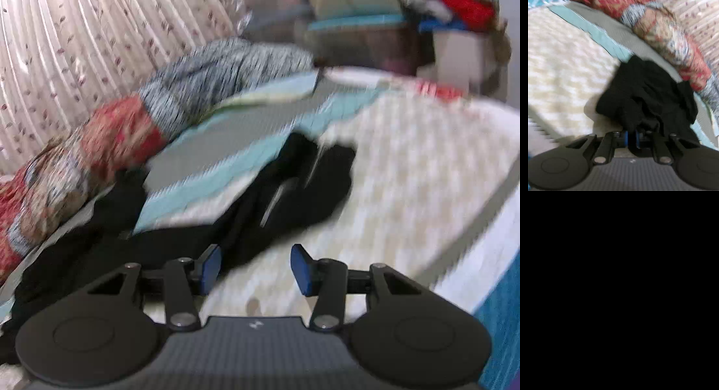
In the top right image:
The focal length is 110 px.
Ranking the rolled quilt seen at column 674, row 37 and the spot at column 635, row 51 by distance from the camera, which comes out farther? Use a full sentence. Ranking the rolled quilt seen at column 674, row 37 and the spot at column 635, row 51 by depth, the farther comes out as the rolled quilt seen at column 674, row 37.
Ranking the spot at column 556, row 145 and the spot at column 662, row 30 by distance from the camera, which comes out farther? Use a full sentence. Ranking the spot at column 556, row 145 and the spot at column 662, row 30 by depth, the farther comes out as the spot at column 662, row 30.
Ranking the spot at column 715, row 69 and the spot at column 570, row 85 by distance from the camera, which comes out farther? Use a full sentence. Ranking the spot at column 715, row 69 and the spot at column 570, row 85 by depth, the farther comes out as the spot at column 715, row 69.
Ranking the spot at column 546, row 58 and the spot at column 713, row 82 by distance from the camera, which comes out farther? Use a full sentence. Ranking the spot at column 546, row 58 and the spot at column 713, row 82 by depth, the farther comes out as the spot at column 713, row 82.
